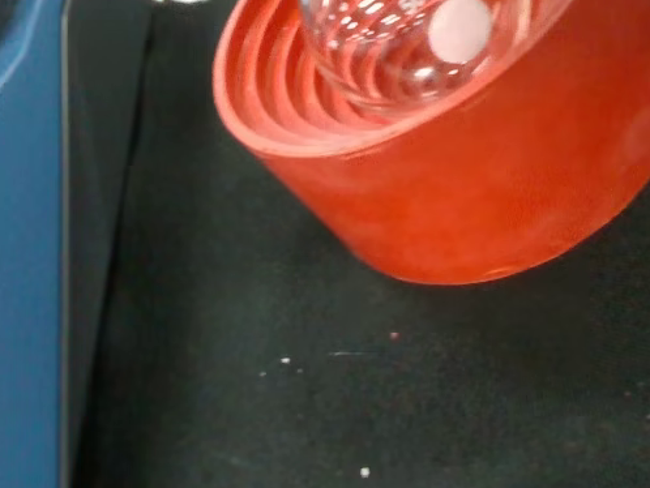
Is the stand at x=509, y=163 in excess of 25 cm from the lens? no
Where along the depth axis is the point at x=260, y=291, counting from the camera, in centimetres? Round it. Around 21 cm.
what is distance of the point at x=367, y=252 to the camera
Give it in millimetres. 180 mm from the camera.
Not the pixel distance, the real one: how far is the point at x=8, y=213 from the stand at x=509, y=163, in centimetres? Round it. Straight line: 13 cm.
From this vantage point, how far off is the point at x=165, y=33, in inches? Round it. Roughly 13 in from the viewpoint.
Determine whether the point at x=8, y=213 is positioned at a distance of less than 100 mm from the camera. no
